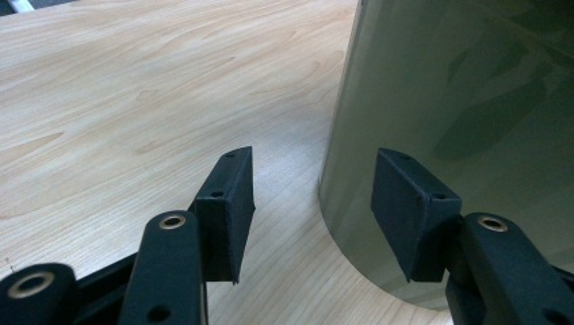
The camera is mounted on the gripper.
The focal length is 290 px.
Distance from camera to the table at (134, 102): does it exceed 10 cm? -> Yes
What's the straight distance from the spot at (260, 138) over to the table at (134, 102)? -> 11.9 cm
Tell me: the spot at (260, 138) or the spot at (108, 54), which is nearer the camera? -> The spot at (260, 138)
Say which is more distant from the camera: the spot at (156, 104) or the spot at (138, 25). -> The spot at (138, 25)
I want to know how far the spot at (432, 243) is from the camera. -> 7.6 cm
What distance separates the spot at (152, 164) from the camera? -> 22.6 cm
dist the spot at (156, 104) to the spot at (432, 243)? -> 25.4 cm
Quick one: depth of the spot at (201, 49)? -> 32.2 cm
